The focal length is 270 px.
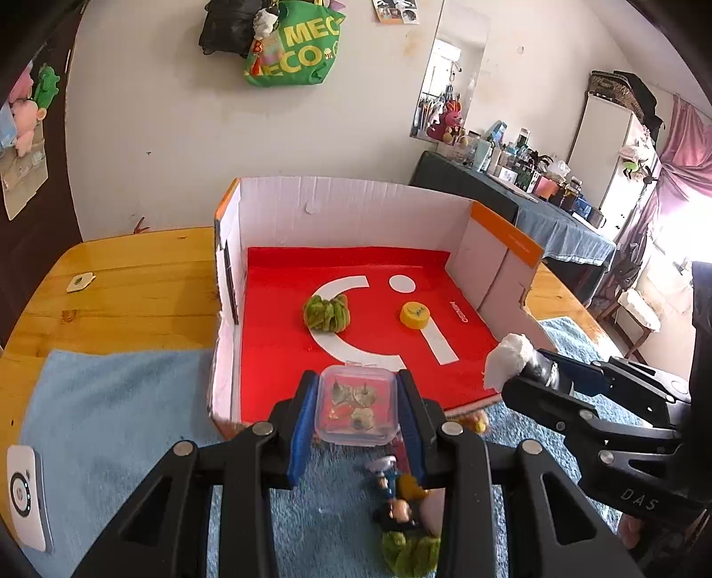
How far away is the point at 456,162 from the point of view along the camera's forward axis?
1049 millimetres

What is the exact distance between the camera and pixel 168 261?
291 mm

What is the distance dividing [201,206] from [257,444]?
51.89 inches

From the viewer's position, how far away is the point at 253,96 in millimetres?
801

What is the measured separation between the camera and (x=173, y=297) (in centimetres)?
24.8

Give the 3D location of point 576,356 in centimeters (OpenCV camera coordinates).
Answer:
(30.1, 6.6, 28.0)

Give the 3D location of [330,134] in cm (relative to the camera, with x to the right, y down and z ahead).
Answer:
(-11.3, -76.6, 102.0)

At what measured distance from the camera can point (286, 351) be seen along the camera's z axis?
21.9 centimetres

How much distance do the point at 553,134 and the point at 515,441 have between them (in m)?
1.958

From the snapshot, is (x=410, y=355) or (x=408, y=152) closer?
(x=410, y=355)

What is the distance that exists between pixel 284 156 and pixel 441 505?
1255 millimetres

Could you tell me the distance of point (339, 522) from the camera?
129 millimetres

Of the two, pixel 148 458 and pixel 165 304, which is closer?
pixel 148 458

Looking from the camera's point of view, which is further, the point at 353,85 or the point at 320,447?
the point at 353,85

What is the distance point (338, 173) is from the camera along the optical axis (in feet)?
3.821

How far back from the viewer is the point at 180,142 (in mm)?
824

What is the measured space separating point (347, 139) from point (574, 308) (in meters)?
1.105

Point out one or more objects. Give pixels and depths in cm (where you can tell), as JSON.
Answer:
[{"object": "open cardboard box", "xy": [356, 195], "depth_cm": 27.4}, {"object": "blue mat", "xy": [111, 400]}]
